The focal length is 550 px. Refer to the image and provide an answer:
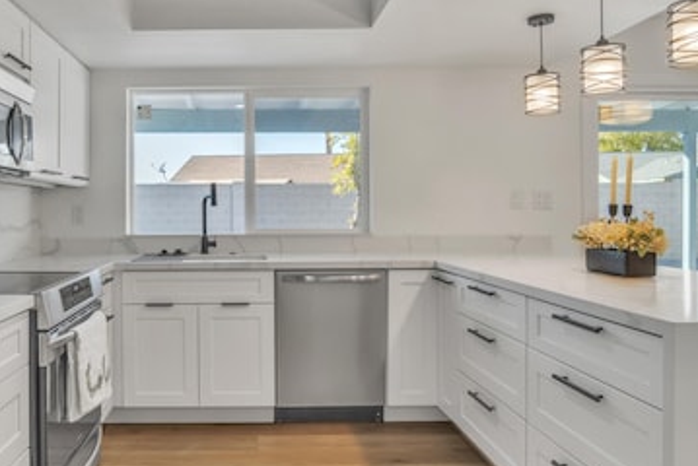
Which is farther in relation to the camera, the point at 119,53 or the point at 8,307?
the point at 119,53

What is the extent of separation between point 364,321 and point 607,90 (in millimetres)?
1552

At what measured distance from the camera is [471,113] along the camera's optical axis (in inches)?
147

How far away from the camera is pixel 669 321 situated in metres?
1.49

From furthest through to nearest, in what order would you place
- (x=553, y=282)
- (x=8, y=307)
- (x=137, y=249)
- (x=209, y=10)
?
(x=137, y=249) → (x=209, y=10) → (x=553, y=282) → (x=8, y=307)

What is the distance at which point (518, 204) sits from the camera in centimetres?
380

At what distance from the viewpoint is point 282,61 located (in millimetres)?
3325

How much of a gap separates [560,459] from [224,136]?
2569 millimetres

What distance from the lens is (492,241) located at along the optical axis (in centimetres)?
378

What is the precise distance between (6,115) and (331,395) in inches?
83.6

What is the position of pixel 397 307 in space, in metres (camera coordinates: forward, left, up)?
(3.08, -0.23, -0.40)

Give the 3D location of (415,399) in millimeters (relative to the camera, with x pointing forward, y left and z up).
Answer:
(3101, -322, -883)

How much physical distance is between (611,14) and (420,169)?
1.31m

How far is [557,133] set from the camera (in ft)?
12.6

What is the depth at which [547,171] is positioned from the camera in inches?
151

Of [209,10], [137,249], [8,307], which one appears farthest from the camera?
[137,249]

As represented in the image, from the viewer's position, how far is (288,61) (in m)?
3.33

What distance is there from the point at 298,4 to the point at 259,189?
4.05ft

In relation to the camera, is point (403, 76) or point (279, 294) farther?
point (403, 76)

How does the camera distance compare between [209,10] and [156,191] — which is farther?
[156,191]

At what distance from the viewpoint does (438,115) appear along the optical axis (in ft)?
12.1

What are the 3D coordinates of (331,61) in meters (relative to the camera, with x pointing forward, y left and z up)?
(3.39, 0.13, 1.07)

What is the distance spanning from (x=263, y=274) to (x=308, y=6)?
4.68ft
